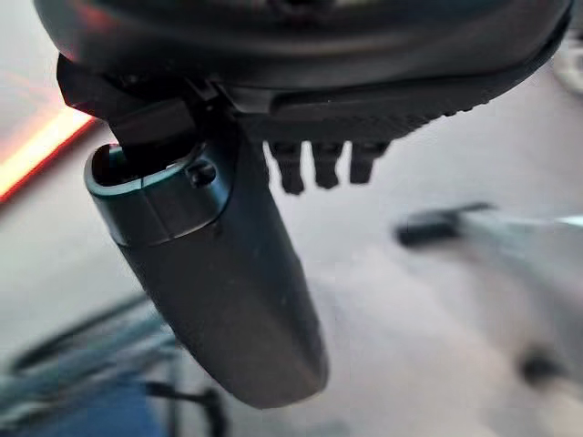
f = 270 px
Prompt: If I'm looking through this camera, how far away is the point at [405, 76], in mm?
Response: 54 millimetres from the camera.

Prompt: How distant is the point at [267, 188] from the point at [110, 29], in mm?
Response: roughly 41 millimetres

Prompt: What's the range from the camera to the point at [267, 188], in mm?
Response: The point at [267, 188] sits about 71 millimetres away.

